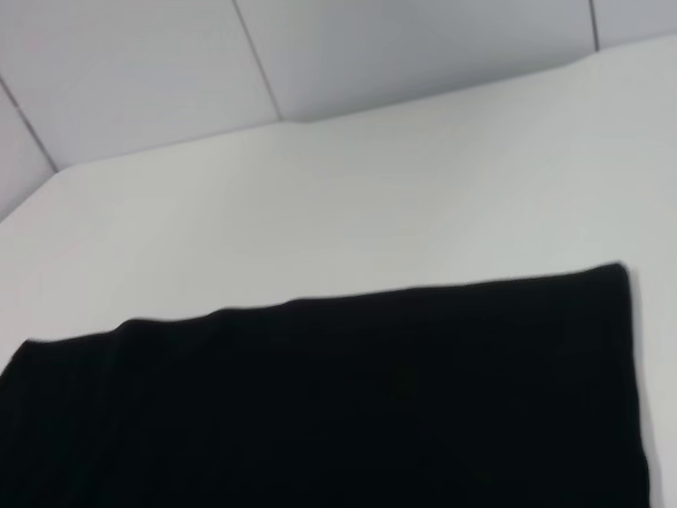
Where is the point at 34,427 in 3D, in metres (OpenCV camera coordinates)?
(-0.233, 0.133, 0.544)

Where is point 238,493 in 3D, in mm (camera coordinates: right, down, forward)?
(-60, 143, 417)

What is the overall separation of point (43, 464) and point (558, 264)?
1.285ft

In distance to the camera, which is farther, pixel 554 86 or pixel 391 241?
pixel 554 86

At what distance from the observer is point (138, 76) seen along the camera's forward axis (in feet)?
2.997

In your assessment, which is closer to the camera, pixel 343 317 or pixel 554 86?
pixel 343 317

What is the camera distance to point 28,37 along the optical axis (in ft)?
3.006

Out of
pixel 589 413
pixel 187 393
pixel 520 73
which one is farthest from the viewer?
pixel 520 73

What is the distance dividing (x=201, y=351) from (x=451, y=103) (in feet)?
1.324

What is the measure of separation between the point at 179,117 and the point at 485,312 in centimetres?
60.8

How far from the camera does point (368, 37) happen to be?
0.776 meters

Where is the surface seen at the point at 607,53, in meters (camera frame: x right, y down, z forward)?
(0.280, -0.209, 0.726)

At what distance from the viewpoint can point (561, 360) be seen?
0.413 metres

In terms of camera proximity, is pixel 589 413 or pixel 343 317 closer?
pixel 589 413

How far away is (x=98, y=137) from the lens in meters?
1.007

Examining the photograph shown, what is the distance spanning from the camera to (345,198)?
0.680 m

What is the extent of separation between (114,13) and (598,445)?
2.471 ft

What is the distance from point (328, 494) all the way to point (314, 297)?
0.194m

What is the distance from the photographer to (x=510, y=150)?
0.643 m

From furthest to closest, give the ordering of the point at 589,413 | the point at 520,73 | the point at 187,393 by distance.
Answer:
the point at 520,73 → the point at 187,393 → the point at 589,413

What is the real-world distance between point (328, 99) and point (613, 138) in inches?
14.36

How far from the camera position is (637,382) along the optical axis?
38.4 cm

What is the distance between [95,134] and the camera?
100.4cm
